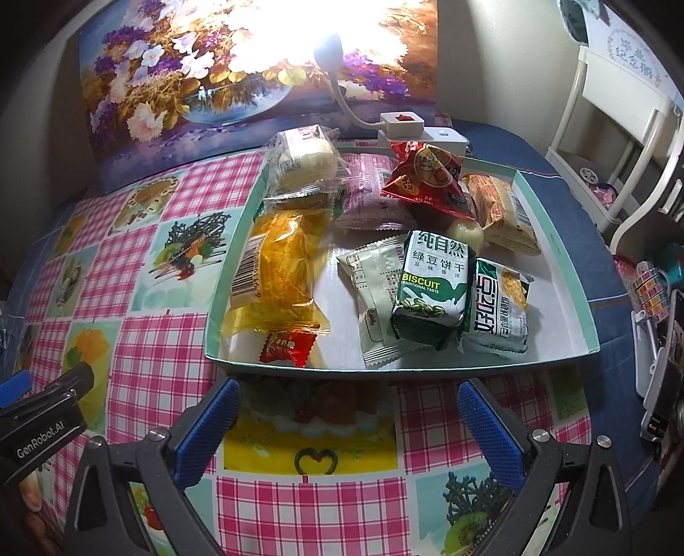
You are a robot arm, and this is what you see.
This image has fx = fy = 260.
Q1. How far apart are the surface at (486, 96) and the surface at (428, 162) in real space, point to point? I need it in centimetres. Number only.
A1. 38.3

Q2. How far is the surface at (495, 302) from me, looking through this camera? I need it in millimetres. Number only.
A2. 157

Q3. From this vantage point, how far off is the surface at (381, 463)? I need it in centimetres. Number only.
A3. 13.9

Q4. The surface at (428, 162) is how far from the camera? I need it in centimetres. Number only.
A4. 17.1

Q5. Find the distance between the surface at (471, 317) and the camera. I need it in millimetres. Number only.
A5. 153

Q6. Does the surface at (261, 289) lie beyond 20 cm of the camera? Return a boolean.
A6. false

